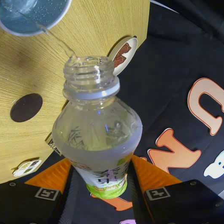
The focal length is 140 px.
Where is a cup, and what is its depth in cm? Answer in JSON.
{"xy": [27, 3], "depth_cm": 13.0}
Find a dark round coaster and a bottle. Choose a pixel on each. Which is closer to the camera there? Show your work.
Dark round coaster: pixel (26, 107), depth ≈ 34.8 cm
Bottle: pixel (97, 131), depth ≈ 8.1 cm
Compare the depths: 8.1 < 34.8
Closer to the camera: bottle
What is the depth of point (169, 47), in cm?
72.1
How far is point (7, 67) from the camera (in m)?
0.220
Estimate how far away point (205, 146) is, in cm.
56.0
